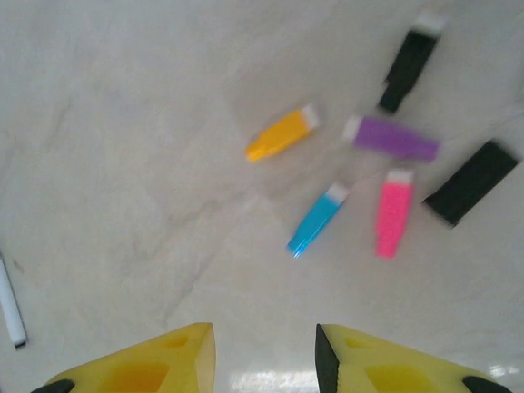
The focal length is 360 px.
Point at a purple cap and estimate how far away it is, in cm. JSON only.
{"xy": [374, 133], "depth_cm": 16.0}
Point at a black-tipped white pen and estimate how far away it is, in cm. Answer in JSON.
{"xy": [14, 326], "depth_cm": 27.6}
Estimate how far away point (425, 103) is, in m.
0.16
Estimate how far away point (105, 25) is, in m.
0.22
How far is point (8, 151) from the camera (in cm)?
26.2
